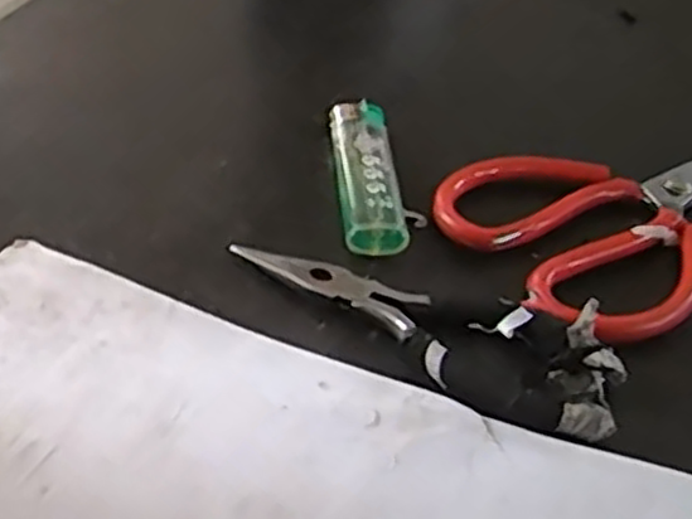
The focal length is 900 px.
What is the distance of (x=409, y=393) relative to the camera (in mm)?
265

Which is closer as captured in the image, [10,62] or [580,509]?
[580,509]

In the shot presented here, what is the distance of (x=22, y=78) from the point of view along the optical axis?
29.10 inches

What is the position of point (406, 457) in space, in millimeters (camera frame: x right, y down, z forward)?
(17, 54, 248)

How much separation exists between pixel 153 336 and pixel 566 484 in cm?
12.6

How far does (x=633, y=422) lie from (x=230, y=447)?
120 millimetres

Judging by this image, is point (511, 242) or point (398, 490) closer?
point (398, 490)

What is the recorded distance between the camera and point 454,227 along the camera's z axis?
0.332 metres

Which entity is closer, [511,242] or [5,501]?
[5,501]

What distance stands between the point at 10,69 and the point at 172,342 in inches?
21.55

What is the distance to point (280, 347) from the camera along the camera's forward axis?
0.275m

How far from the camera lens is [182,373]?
0.851 feet

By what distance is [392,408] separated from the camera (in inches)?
10.25

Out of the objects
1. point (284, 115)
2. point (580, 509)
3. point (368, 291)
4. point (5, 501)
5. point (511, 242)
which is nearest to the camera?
point (5, 501)

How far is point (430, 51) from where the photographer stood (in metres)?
0.562

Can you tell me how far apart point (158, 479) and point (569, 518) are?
0.108m

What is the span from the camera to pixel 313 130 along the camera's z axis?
646 mm

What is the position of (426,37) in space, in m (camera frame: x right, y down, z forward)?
(0.050, -0.137, 0.556)

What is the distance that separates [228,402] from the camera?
10.04 inches

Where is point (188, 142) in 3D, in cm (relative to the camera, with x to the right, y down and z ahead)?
(-12.6, -9.4, 72.8)

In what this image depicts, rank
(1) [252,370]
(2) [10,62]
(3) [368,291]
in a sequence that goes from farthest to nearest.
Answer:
1. (2) [10,62]
2. (3) [368,291]
3. (1) [252,370]

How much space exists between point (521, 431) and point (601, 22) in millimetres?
336
